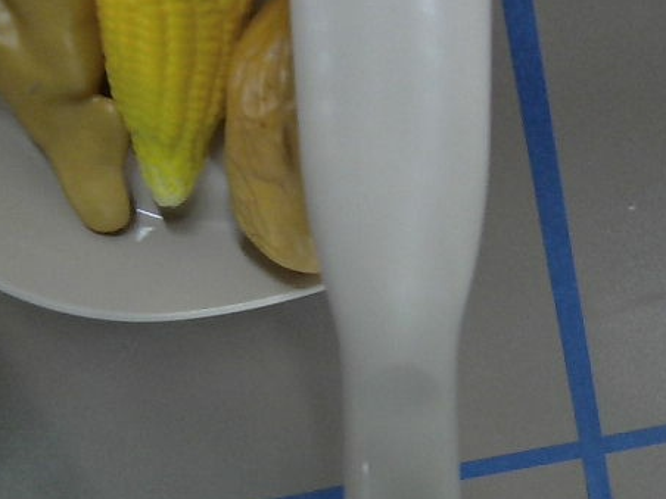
What depth would a depth sensor at the camera report for the spot at [389, 175]?
A) 17.8 cm
B) 26.7 cm
C) 11.8 cm
Answer: C
Tell me the distance between the camera and the spot at [105, 371].
A) 14.7 cm
B) 30.5 cm
C) 10.3 cm
D) 21.2 cm
Answer: B
Which is the more faraway one, the spot at [361, 324] or the spot at [650, 186]?
A) the spot at [650, 186]
B) the spot at [361, 324]
Answer: A
What's the additional depth of the spot at [603, 114] compared with the spot at [430, 206]?
A) 18.8 cm
B) 8.2 cm
C) 12.5 cm
Answer: C
Checking: how far is the spot at [264, 105] from my camera right now?
A) 56.5 cm
B) 18.5 cm
C) 98.9 cm
D) 32.3 cm
Answer: B
